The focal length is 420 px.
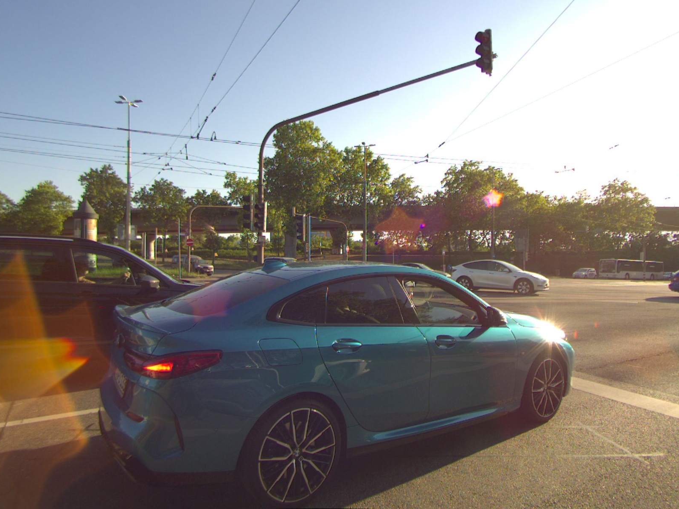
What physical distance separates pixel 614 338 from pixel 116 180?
7523cm

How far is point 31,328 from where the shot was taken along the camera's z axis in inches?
170

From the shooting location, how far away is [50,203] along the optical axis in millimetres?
72610

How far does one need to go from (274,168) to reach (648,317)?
40325 mm

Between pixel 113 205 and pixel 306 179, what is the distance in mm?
45760

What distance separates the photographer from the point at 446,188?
72108 millimetres

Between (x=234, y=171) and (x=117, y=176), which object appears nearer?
(x=234, y=171)

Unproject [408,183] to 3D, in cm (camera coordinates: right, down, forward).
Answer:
(1225, -1217, 7563)

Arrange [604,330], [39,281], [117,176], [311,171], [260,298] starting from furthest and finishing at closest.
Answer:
[117,176] → [311,171] → [604,330] → [39,281] → [260,298]

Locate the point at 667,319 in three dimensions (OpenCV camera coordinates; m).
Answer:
(8.43, 1.60, 11.00)

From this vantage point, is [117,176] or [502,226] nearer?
[502,226]

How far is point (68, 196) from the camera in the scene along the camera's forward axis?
3007 inches

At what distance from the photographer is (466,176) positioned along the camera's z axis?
69083mm

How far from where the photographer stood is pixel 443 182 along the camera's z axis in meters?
72.2

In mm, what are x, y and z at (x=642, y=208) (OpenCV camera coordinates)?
(57065, -8308, 80616)

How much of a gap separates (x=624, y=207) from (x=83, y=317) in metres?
93.7

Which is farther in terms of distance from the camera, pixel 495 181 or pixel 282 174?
pixel 495 181

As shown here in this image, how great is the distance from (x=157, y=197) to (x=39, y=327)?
73299mm

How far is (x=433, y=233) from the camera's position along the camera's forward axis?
239 feet

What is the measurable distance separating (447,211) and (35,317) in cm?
7256

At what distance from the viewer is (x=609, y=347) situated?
7.29m

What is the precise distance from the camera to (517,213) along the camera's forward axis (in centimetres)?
6666

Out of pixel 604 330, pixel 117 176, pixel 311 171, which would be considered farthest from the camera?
pixel 117 176
